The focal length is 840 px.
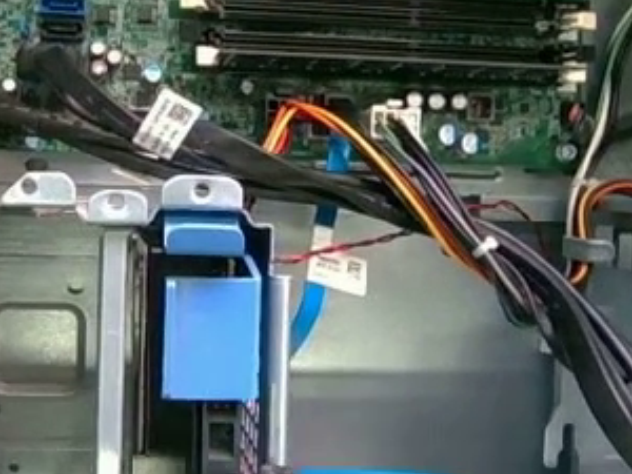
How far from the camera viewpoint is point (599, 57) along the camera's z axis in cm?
35.8

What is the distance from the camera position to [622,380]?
25.7 centimetres

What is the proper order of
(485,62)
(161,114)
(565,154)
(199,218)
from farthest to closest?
(565,154)
(485,62)
(161,114)
(199,218)

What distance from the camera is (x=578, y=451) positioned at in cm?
31.0

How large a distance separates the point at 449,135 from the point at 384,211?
66mm

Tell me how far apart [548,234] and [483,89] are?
2.60 inches

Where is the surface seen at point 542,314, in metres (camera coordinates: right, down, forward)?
(0.071, 0.025, 0.282)

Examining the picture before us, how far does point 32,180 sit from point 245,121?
0.15 metres

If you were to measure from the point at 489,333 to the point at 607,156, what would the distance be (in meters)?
0.09

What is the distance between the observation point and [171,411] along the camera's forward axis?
18.1cm

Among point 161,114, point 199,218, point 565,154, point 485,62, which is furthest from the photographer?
point 565,154

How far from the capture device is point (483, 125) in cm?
34.1

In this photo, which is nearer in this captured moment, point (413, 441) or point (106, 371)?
point (106, 371)

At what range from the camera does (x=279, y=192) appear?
26.5cm

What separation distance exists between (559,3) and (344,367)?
0.17 meters

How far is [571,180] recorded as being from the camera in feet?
1.18

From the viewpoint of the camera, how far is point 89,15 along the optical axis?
300 mm

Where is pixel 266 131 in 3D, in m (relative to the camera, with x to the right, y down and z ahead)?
(-0.019, -0.039, 0.312)

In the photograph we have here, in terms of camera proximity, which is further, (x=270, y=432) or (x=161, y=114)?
(x=161, y=114)

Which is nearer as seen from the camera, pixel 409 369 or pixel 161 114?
pixel 161 114

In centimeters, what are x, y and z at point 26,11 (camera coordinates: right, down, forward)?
(-10.6, -8.3, 29.4)

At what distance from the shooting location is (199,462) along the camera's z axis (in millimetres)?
184

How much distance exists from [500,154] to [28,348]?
20.2cm
